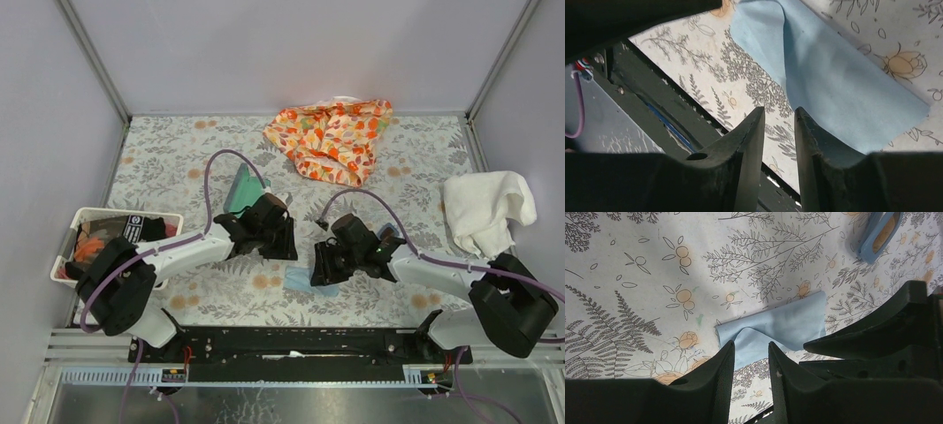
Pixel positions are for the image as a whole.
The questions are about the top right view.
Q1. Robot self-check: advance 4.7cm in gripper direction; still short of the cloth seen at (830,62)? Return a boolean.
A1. False

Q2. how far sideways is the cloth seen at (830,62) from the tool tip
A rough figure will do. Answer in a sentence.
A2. The side offset from the fingertips to the cloth seen at (830,62) works out to 3cm to the right.

